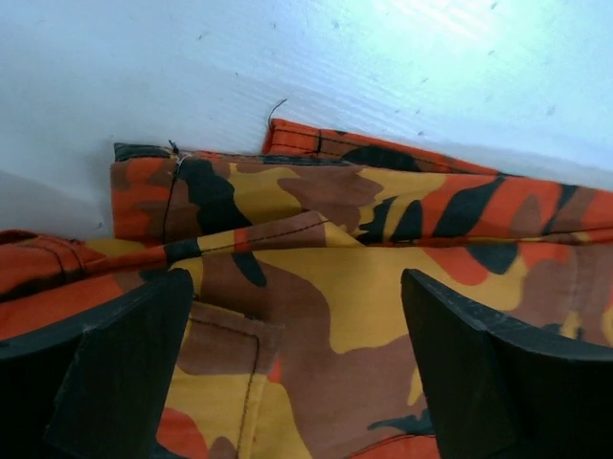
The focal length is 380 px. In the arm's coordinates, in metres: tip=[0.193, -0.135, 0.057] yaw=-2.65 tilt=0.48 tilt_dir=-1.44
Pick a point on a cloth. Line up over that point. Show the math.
Cloth: pixel (326, 288)
Going straight down, the gripper lands at: (287, 250)
Offset right in the picture ~ 0.017 m
Offset up in the picture ~ -0.018 m
Picture right, in the arm's axes = (cos(yaw), sin(yaw)) = (cos(-2.65), sin(-2.65)) = (-0.882, -0.472)
Picture up, in the arm's axes = (-sin(yaw), cos(yaw)) = (0.472, -0.882)
Move = offset right * picture right + offset up * picture up = 0.017 * (-0.882, -0.472) + (-0.018) * (0.472, -0.882) = (-0.023, 0.008) m
Target = tip + move = (0.193, -0.135) + (-0.023, 0.008) = (0.170, -0.127) m
Length of the move = sqrt((-0.023)**2 + 0.008**2) = 0.024 m
Lined up before moving (within 0.02 m)? 0.024 >= 0.02, so no
